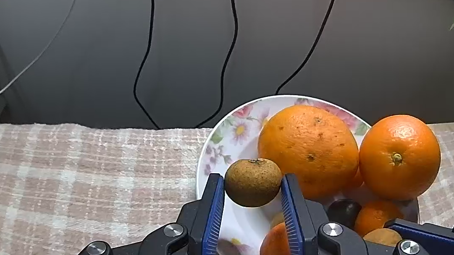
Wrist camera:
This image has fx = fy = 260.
which is nearer, the small brown fruit at <253, 182> or the checked cloth at <48, 179>
The small brown fruit.
How far is the small brown fruit at <253, 182> located from the flowered plate at <216, 137>?
3.0 inches.
What gripper opening do I need for the small brown fruit at <253, 182>?
1.0 inches.
